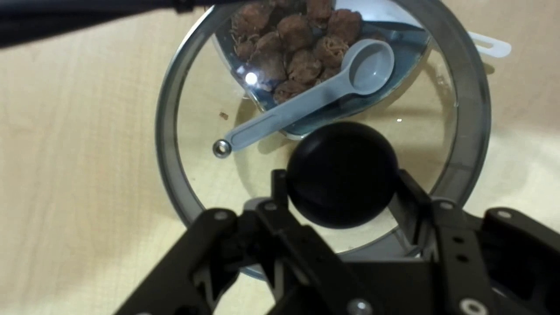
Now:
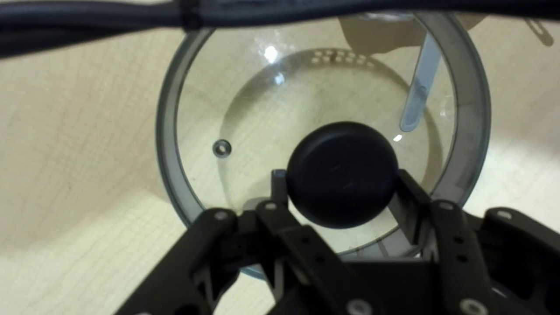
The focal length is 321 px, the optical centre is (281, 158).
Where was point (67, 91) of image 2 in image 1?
[86, 256]
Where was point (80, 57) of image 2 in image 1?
[86, 228]
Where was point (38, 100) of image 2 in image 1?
[67, 270]
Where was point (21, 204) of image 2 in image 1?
out of view
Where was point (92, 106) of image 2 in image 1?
[109, 260]
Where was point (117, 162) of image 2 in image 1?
hidden
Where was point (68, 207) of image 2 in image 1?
out of view
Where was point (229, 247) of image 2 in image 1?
on the gripper
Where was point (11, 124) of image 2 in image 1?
[54, 293]
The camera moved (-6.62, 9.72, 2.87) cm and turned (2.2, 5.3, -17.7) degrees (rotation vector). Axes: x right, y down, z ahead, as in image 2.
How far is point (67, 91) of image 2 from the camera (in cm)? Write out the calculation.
Same point in image 1: (86, 256)
Lens distortion: small
Corrected for the turn = (86, 256) rotated by (-2.2, -5.3, 17.7) degrees = (16, 203)
Disparity in y = 203 - 91 = 112 px
Pixels from centre = 203 - 158 = 45 px
Depth = (focal length * move down - pixels from centre * move ahead) / disparity = (321 * 9.72 - 45 * 2.87) / 112 = (3120.12 - 129.15) / 112 = 2990.97 / 112 = 26.7 cm
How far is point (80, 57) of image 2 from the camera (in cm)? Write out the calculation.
Same point in image 1: (86, 228)
Lens distortion: small
Corrected for the turn = (86, 228) rotated by (-2.2, -5.3, 17.7) degrees = (27, 174)
Disparity in y = 174 - 57 = 117 px
Pixels from centre = 174 - 158 = 16 px
Depth = (focal length * move down - pixels from centre * move ahead) / disparity = (321 * 9.72 - 16 * 2.87) / 117 = (3120.12 - 45.92) / 117 = 3074.2 / 117 = 26.3 cm
